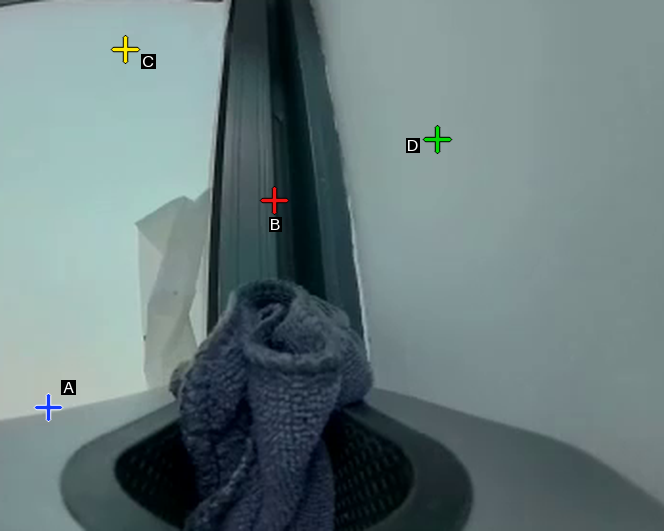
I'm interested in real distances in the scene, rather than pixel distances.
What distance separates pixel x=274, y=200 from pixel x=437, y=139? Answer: 9.1 centimetres
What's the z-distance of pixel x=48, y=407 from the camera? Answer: 19.2 centimetres
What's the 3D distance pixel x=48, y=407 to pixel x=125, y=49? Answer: 45.4 centimetres
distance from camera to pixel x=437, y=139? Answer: 9.4 centimetres
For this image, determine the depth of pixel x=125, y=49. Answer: 26.5 centimetres
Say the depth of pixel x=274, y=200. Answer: 15.4 centimetres
